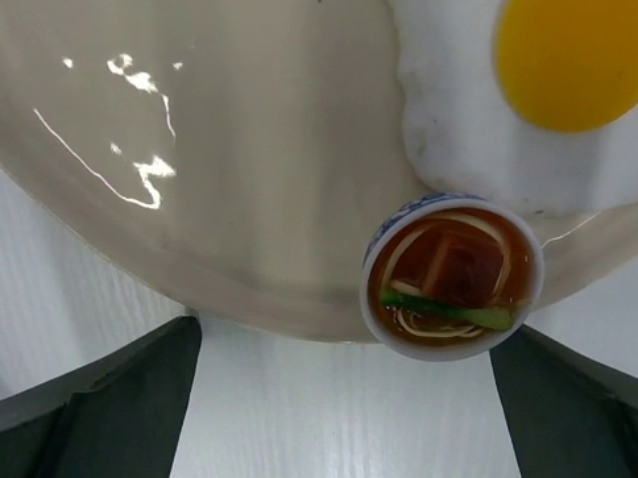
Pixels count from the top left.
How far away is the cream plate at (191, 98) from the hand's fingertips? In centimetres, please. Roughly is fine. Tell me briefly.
The gap from the gripper tips to the cream plate at (191, 98) is around 7 cm.

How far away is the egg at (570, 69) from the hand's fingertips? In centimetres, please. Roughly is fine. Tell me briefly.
The gap from the gripper tips to the egg at (570, 69) is around 9 cm.

